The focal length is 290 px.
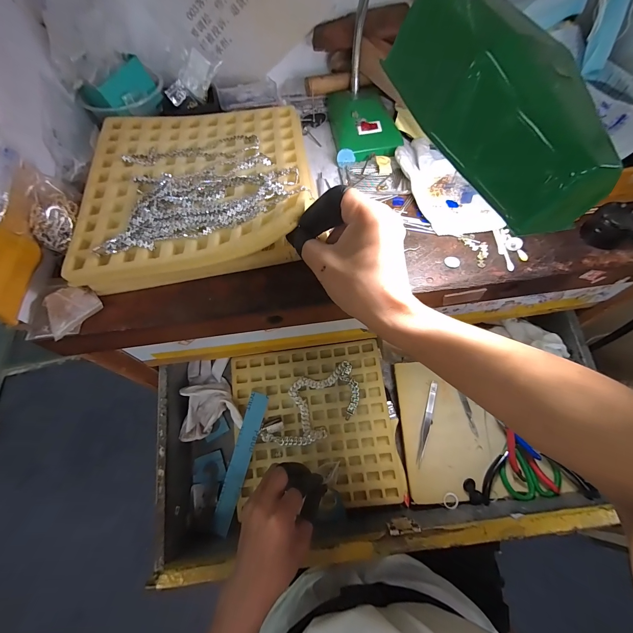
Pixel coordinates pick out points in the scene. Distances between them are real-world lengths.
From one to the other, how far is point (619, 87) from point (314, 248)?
49.6 cm

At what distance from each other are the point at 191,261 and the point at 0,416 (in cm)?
157.0

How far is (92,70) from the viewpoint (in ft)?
1.205

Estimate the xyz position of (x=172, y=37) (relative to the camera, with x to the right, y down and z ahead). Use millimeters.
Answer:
(-202, -390, 401)

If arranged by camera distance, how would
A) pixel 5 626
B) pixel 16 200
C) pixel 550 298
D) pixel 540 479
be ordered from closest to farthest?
pixel 16 200, pixel 550 298, pixel 540 479, pixel 5 626

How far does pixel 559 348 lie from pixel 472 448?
0.200 meters

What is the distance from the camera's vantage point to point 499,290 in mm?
317

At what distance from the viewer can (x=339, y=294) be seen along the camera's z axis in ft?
0.764

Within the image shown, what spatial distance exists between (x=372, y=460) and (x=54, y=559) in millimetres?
1305

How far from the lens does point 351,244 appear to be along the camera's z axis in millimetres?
224

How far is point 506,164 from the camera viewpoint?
0.162 metres

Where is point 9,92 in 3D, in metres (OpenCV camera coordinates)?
(-0.320, -0.234, 0.299)

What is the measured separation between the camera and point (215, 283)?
30.5 centimetres

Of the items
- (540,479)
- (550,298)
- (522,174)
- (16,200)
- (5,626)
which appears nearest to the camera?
(522,174)

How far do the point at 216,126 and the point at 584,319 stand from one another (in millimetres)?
654

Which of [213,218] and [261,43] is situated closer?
[213,218]

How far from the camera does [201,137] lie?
37.8 centimetres

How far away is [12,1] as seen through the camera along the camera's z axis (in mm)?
312

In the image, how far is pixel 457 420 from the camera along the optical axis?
1.523 feet

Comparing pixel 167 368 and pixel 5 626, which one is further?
pixel 5 626

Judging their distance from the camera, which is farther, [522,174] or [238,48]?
[238,48]

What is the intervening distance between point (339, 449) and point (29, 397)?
1.513 meters

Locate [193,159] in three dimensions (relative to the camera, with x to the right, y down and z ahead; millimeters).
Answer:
(-156, -199, 361)
